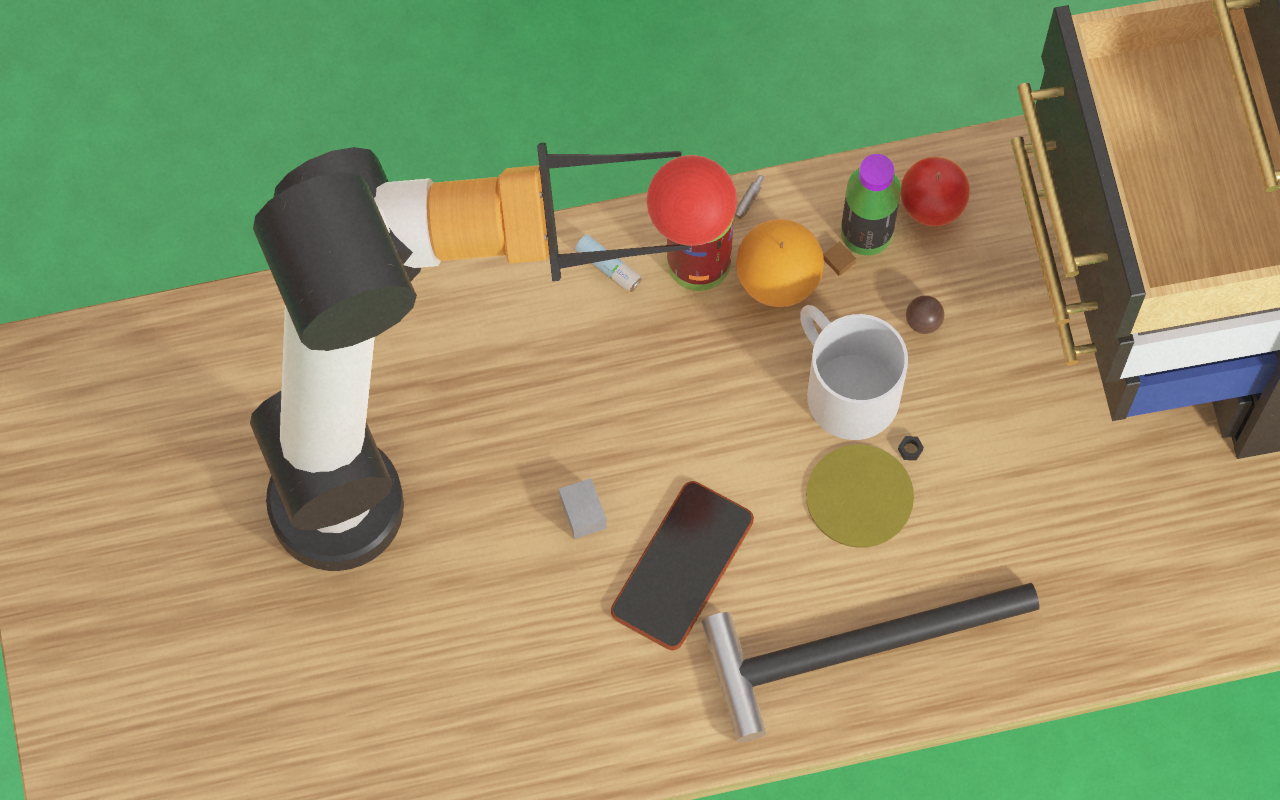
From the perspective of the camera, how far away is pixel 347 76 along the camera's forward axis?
3.750 meters

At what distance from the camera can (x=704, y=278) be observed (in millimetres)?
2800

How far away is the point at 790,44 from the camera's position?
3764mm

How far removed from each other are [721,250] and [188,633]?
0.575 m

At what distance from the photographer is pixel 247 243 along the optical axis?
3.674 meters

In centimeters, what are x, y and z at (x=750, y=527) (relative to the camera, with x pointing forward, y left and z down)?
(274.2, -9.7, 11.2)

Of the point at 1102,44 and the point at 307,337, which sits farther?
the point at 1102,44

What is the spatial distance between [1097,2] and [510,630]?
1.432 metres

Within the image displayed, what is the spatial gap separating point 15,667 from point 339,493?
1.166 feet

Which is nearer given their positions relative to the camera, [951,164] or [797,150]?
[951,164]

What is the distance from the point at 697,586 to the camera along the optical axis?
2720mm

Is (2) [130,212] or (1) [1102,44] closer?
(1) [1102,44]

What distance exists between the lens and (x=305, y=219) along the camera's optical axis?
7.372 feet

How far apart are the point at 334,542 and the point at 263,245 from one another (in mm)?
490

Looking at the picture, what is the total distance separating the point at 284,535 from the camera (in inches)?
106.67

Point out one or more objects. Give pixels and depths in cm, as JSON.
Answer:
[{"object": "bottle", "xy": [871, 206], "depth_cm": 274.4}, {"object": "mug", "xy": [854, 373], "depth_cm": 279.4}]

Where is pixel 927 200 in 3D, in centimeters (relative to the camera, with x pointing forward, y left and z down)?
(280.1, -25.8, -17.9)

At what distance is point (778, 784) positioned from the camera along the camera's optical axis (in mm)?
3446
